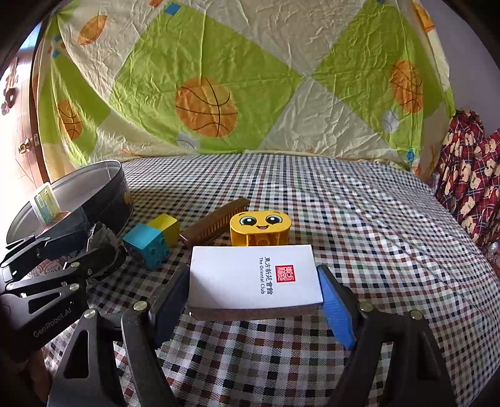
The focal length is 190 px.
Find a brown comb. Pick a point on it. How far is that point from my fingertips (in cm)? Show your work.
Where the fingertips would meet: at (253, 268), depth ≈ 12.9 cm
Brown comb: at (211, 226), depth ≈ 20.1 cm
Forward = object depth − fingertip depth = 20.1 − 12.9 = 7.2 cm
Right of the fingertips ≈ -4.5 cm
Down from the fingertips ≈ -2.5 cm
Straight-line distance = √(forward² + right² + down²) = √(7.2² + (-4.5)² + (-2.5)²) = 8.9 cm
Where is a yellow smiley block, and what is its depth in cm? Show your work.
Location: (257, 228)
Edges: (230, 228), (290, 227)
Apparent span = √((290 − 230)² + (228 − 227)²) = 60 px
True span ≈ 5.7 cm
Depth = focal length × true span ÷ apparent span = 190 × 5.7 ÷ 60 = 18.1 cm
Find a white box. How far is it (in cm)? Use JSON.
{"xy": [254, 281], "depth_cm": 10.1}
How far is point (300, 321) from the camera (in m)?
0.132
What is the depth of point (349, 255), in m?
0.190
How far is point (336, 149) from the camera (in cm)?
44.3
